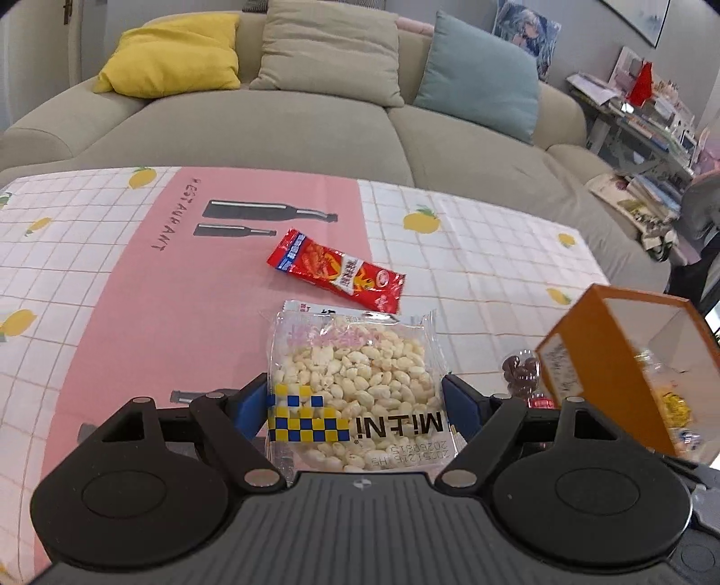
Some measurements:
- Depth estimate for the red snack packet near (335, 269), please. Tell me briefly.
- The red snack packet near (335, 269) has a depth from the camera of 348 millimeters.
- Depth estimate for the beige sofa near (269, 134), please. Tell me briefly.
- The beige sofa near (269, 134) has a depth from the camera of 577 millimeters.
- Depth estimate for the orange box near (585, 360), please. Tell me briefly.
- The orange box near (585, 360) has a depth from the camera of 262 millimeters.
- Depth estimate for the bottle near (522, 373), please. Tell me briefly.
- The bottle near (522, 373) has a depth from the camera of 195 millimeters.
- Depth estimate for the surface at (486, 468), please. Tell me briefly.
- The surface at (486, 468) has a depth from the camera of 63 millimeters.
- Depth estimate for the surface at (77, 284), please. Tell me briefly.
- The surface at (77, 284) has a depth from the camera of 269 millimeters.
